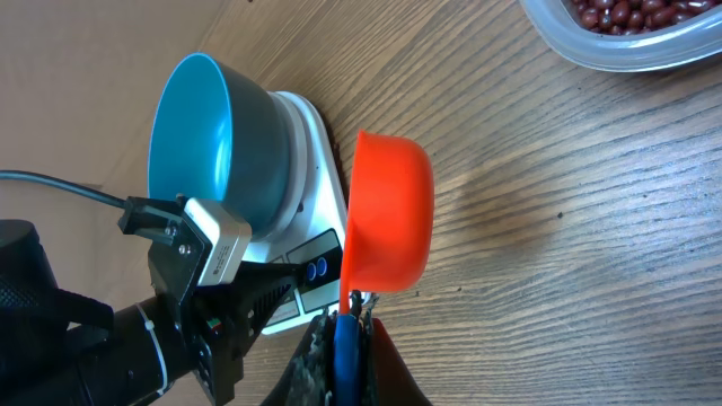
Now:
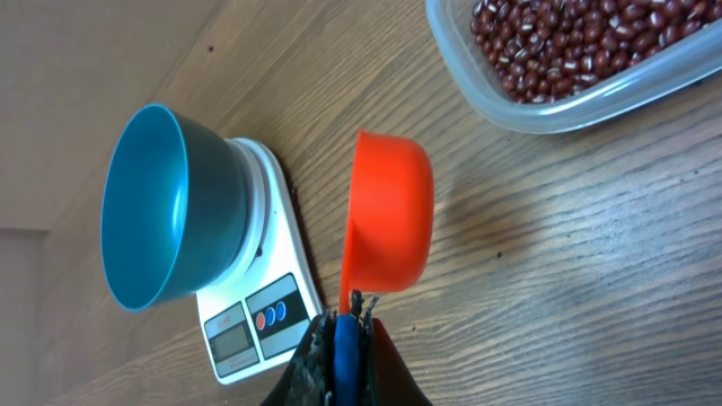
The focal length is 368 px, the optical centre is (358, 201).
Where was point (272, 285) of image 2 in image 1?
[313, 241]
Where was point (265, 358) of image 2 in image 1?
[305, 311]
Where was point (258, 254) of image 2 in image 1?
[300, 210]
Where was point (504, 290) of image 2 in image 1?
[563, 253]
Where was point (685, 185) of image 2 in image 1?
out of view
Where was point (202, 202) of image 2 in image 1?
[246, 153]
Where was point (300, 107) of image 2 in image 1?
[344, 58]
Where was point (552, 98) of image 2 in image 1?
[646, 31]
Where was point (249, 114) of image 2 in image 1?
[291, 67]
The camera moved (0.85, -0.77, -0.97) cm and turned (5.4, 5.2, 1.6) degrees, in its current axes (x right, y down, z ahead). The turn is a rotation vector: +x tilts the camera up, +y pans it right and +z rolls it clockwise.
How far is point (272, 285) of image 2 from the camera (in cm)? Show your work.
Match in image 1: (313, 241)
Lens distortion: small
Without the rotation = (313, 241) rotated by (-5.4, -5.2, -1.6) degrees = (279, 279)
Shift in x = 279 - 272 = 7 px, too small to triangulate
Depth ≈ 30.7 cm
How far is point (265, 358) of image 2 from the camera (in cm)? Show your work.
Match in image 1: (305, 311)
Lens distortion: small
Without the rotation = (305, 311) rotated by (-5.4, -5.2, -1.6) degrees = (272, 354)
Shift in x = 272 - 265 = 7 px, too small to triangulate
Depth ≈ 31.1 cm
